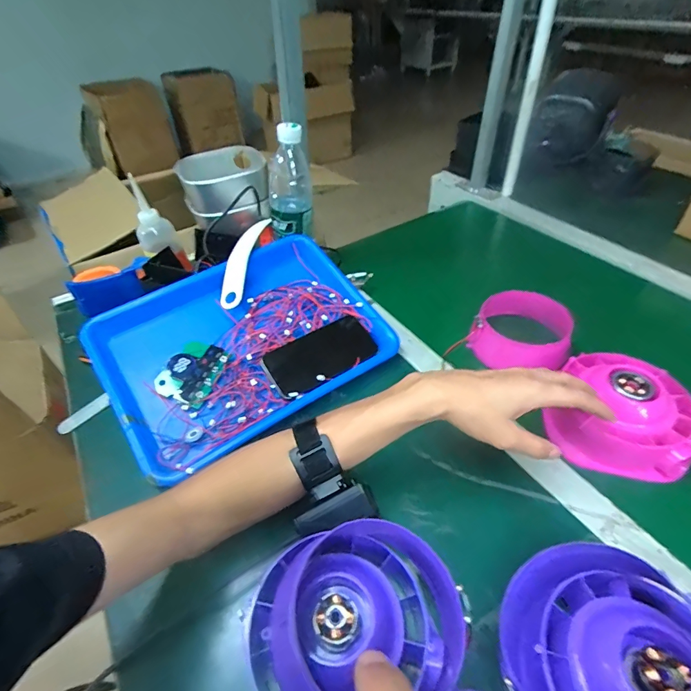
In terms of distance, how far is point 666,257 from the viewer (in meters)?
0.73

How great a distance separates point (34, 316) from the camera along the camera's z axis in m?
1.43

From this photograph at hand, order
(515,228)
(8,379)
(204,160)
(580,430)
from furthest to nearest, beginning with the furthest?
(8,379) > (515,228) > (204,160) > (580,430)

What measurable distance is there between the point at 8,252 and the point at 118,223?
1552 millimetres

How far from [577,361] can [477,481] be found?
0.632 ft

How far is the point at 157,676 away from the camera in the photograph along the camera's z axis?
31.1 centimetres

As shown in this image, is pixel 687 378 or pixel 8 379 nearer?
pixel 687 378

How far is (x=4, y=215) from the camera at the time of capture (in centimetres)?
221.0

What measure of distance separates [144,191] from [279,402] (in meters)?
0.91

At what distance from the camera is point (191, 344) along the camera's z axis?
521mm

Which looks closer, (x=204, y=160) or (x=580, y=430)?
(x=580, y=430)

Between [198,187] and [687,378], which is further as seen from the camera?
[687,378]

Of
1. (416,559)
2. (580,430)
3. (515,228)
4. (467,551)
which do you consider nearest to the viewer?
(416,559)

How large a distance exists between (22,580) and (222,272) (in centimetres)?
40.3

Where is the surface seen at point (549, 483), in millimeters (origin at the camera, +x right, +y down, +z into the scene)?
(202, 136, 399)

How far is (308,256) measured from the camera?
2.005 feet

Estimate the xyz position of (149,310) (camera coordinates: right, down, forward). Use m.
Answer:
(-0.258, -0.046, 0.531)

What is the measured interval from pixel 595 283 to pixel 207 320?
793mm

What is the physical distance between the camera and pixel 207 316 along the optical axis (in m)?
0.56

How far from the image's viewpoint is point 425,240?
36.27 inches

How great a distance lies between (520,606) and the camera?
29.0 cm

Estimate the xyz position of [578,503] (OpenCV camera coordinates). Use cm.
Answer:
(22.3, 15.1, 38.6)

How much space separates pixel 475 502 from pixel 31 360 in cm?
125.4
